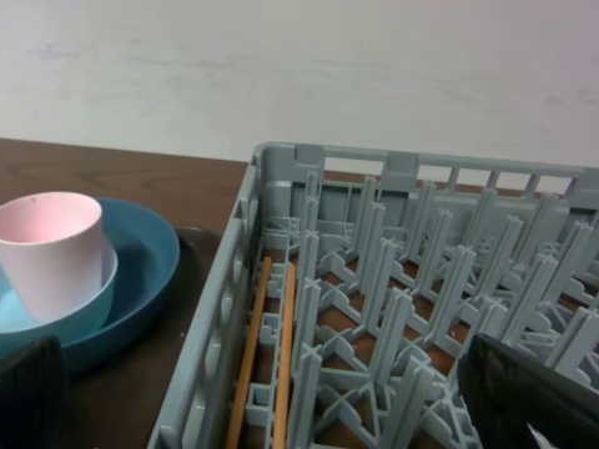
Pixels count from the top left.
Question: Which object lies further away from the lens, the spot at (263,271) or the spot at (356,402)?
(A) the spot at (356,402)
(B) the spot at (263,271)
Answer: B

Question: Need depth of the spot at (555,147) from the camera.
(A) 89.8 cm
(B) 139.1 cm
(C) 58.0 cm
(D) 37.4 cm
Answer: C

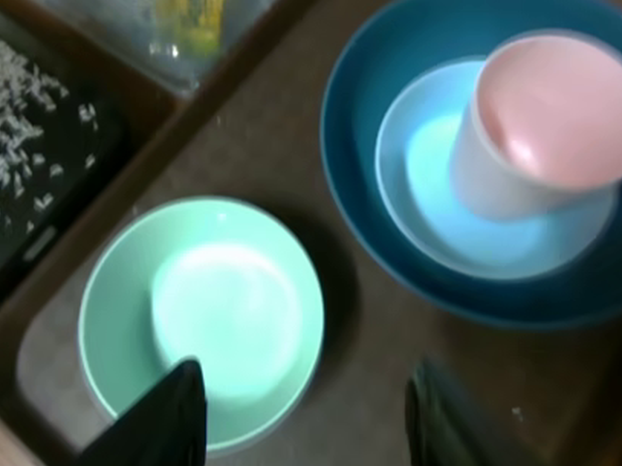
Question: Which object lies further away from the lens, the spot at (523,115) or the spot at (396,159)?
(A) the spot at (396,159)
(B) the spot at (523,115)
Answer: A

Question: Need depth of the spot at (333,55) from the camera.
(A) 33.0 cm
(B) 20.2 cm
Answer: A

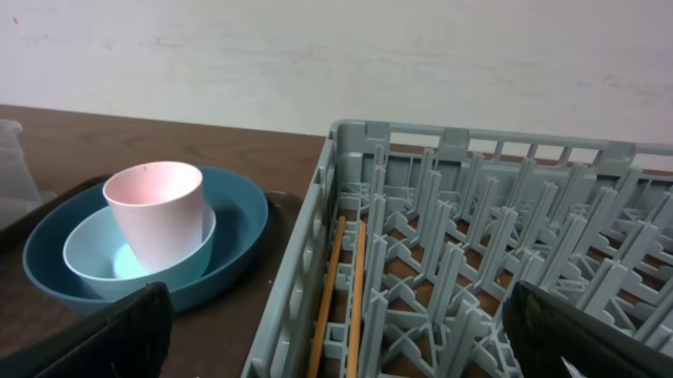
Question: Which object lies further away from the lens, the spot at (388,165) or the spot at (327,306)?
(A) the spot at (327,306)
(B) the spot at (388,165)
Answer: B

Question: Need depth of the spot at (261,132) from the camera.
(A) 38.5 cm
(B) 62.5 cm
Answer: B

